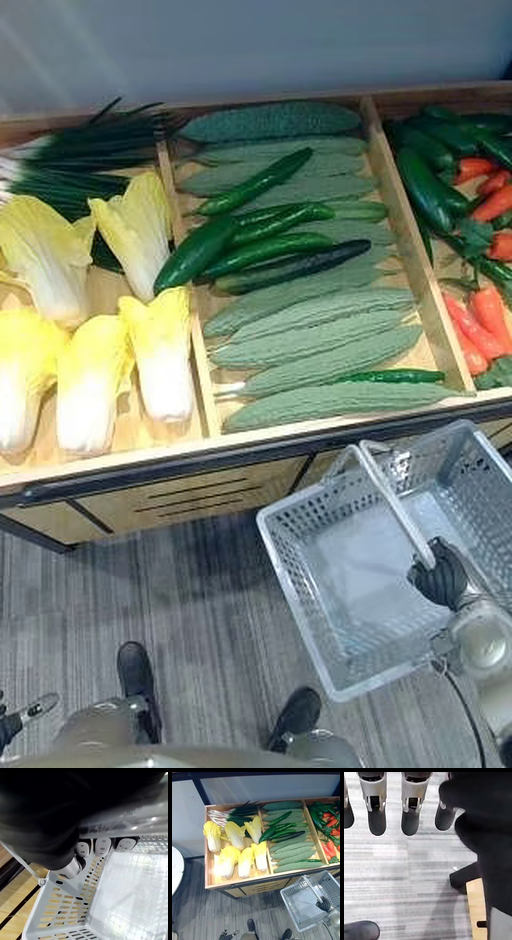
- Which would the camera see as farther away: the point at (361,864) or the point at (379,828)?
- The point at (361,864).
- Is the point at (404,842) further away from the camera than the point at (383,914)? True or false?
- True.
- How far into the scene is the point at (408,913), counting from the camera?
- About 59.3 cm.
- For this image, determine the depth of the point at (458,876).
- About 63.2 cm.
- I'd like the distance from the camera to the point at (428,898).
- About 62.4 cm.
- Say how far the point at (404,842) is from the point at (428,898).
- About 17.7 cm.
